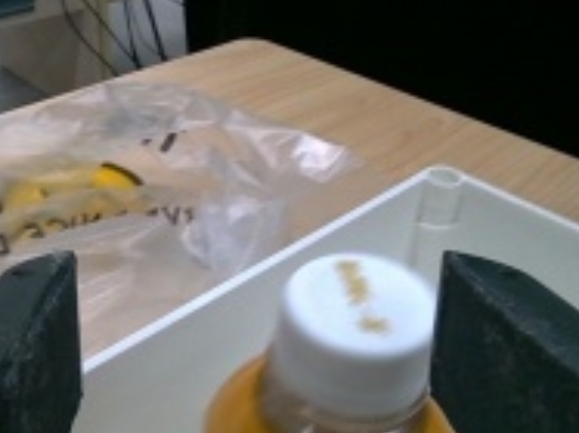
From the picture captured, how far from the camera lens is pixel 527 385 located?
0.08m

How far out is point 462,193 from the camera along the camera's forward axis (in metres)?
0.35

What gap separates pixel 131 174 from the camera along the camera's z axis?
1.302 feet

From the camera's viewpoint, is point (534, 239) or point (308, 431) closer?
point (308, 431)

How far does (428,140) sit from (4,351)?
51.8 centimetres

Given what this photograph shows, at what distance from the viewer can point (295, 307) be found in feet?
0.45

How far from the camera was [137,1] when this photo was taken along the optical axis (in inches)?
71.88

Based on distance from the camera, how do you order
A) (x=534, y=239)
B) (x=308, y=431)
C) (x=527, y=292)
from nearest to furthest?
(x=527, y=292)
(x=308, y=431)
(x=534, y=239)

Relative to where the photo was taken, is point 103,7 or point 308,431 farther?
point 103,7

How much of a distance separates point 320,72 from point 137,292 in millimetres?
457

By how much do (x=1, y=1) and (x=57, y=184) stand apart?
1.29 metres

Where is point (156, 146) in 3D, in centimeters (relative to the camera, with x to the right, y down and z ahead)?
(-7.9, -4.1, 39.2)

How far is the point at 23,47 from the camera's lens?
6.257 feet

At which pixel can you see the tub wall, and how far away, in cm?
[181,357], 25.0 cm

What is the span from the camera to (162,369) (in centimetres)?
24.4

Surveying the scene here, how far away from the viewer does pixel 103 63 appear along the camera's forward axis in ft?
5.59

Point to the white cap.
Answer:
(354, 323)

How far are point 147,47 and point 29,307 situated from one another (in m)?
1.94

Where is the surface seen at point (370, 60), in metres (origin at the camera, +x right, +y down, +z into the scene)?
(0.178, -0.360, 1.627)
